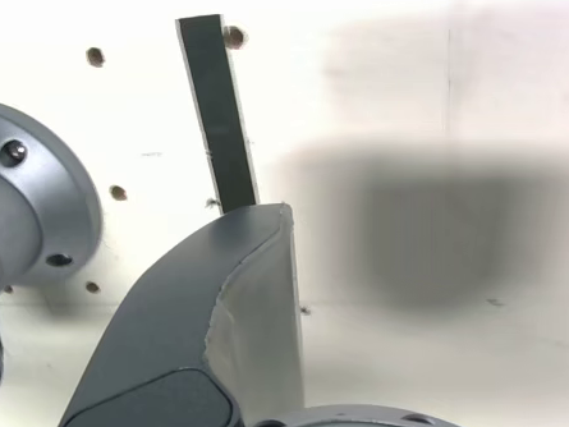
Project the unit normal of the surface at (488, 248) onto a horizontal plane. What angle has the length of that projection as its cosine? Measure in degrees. 90 degrees
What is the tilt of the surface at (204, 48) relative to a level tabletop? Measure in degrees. 1 degree
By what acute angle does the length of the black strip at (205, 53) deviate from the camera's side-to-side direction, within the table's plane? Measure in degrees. 82 degrees
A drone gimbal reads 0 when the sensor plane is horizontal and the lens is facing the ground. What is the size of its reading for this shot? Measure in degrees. 30 degrees
